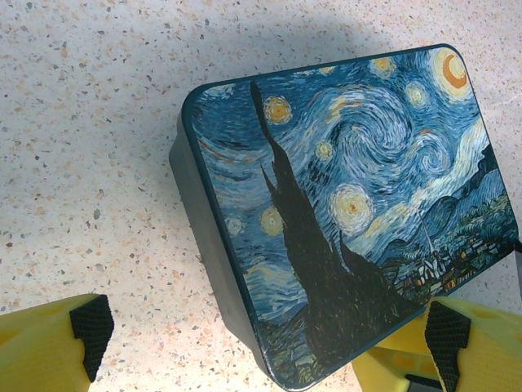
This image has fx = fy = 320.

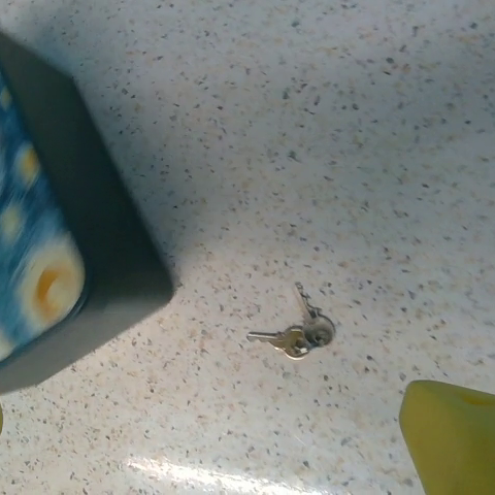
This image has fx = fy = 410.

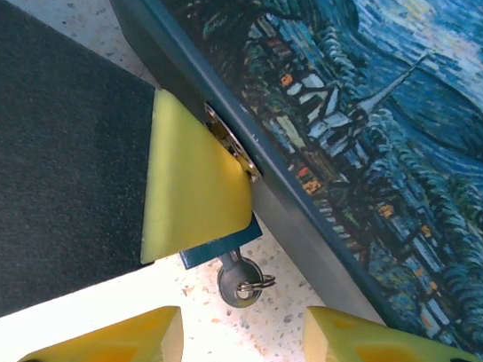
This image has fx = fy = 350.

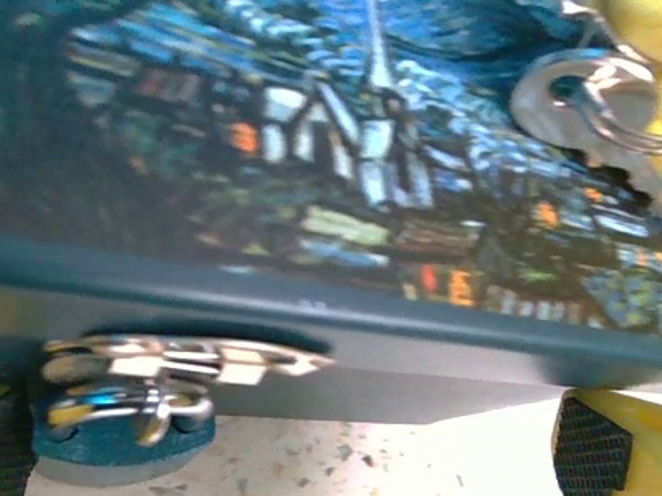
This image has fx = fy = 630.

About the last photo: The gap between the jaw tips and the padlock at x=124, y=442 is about 2.5 cm.
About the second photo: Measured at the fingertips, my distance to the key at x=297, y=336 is 10.7 cm.
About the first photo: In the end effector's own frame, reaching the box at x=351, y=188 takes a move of 3.9 cm right, 1.0 cm up and 6.4 cm forward.
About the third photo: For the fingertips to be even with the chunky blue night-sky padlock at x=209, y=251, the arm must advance 0.7 cm.
